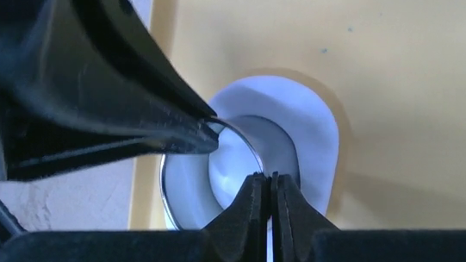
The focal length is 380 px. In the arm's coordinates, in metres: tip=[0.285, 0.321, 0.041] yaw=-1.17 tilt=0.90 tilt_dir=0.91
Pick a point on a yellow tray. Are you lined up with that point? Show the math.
Yellow tray: at (438, 4)
Going straight down, the gripper lands at: (296, 163)
Gap right in the image ≈ 0.056 m
Gap up in the image ≈ 0.065 m
Image right, in the arm's axes = (cos(yaw), sin(yaw)) = (cos(-1.17), sin(-1.17)) = (0.390, -0.921)
Image up, in the arm's axes = (-sin(yaw), cos(yaw)) = (0.921, 0.390)
Move = gap right * image right + gap up * image up = 0.056 * (0.390, -0.921) + 0.065 * (0.921, 0.390) = (0.082, -0.026) m
Target = tip + move = (0.285, 0.321) + (0.082, -0.026) = (0.367, 0.295) m
Length of the move = sqrt(0.082^2 + (-0.026)^2) = 0.086 m
Lined up (within 0.02 m)? 0.086 >= 0.02, so no
